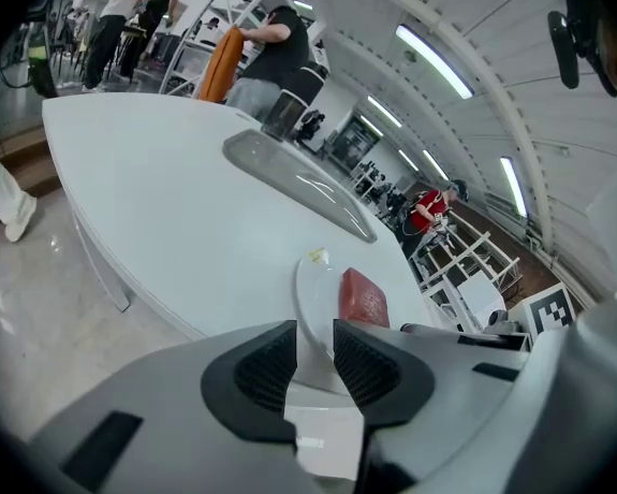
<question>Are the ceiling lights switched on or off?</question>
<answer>The ceiling lights are switched on.</answer>
<question>What's the depth of the meat at (362, 298) in this frame? A rough figure will do.</question>
<answer>15 cm</answer>
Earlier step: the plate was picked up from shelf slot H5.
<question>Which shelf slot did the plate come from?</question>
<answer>The plate came from shelf slot H5.</answer>
<question>How far do you reckon the meat at (362, 298) is from the spot at pixel (303, 300)? A rough figure will do.</question>
<answer>6 cm</answer>
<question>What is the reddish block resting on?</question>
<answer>A white plate</answer>
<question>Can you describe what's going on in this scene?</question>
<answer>A gripper is reaching over a white table that holds a plate with a reddish block and a clear, tray-like item. Behind it is a large, brightly lit workspace with a curved ceiling, where several people are standing among equipment and frames.</answer>
